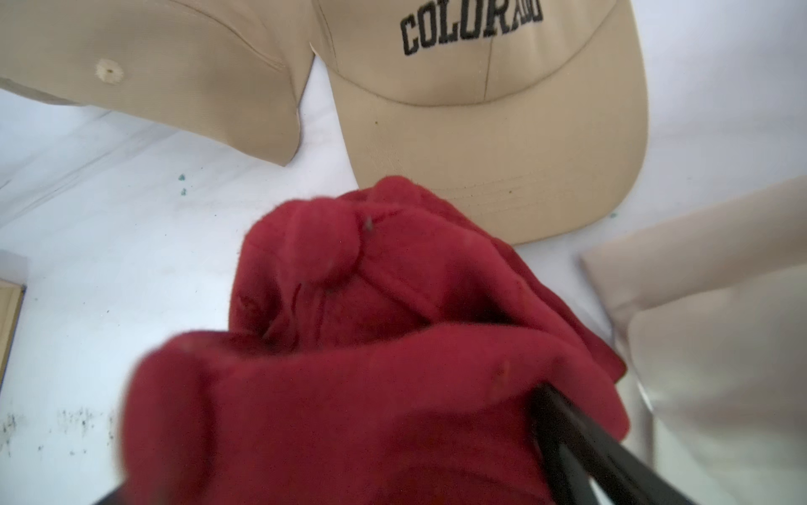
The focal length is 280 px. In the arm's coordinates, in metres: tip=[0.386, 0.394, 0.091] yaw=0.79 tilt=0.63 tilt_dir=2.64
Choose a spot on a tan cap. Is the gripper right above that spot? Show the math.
Tan cap: pixel (491, 97)
Going straight down, the gripper lands at: (419, 355)
Error right in the picture ≈ 0.041 m
Error up in the picture ≈ 0.126 m
Picture right, in the arm's axes = (cos(yaw), sin(yaw)) = (cos(0.79), sin(0.79)) = (0.704, 0.710)
Picture up, in the arm's axes = (-sin(yaw), cos(yaw)) = (-0.710, 0.704)
Move = error right × picture right + error up × picture up = 0.041 × (0.704, 0.710) + 0.126 × (-0.710, 0.704) = (-0.061, 0.118) m
Target = tip + move = (0.386, 0.394) + (-0.061, 0.118) = (0.325, 0.512) m
Length of the move = √((-0.061)² + 0.118²) = 0.133 m
Lined up (within 0.02 m)? 0.133 ≥ 0.02, so no
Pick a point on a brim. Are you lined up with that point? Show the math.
Brim: pixel (534, 158)
Going straight down, the gripper lands at: (419, 355)
Error right in the picture ≈ 0.062 m
Error up in the picture ≈ 0.098 m
Picture right, in the arm's axes = (cos(yaw), sin(yaw)) = (cos(0.79), sin(0.79)) = (0.704, 0.710)
Picture up, in the arm's axes = (-sin(yaw), cos(yaw)) = (-0.710, 0.704)
Move = error right × picture right + error up × picture up = 0.062 × (0.704, 0.710) + 0.098 × (-0.710, 0.704) = (-0.026, 0.113) m
Target = tip + move = (0.386, 0.394) + (-0.026, 0.113) = (0.360, 0.507) m
Length of the move = √((-0.026)² + 0.113²) = 0.116 m
Lined up (within 0.02 m)? 0.116 ≥ 0.02, so no
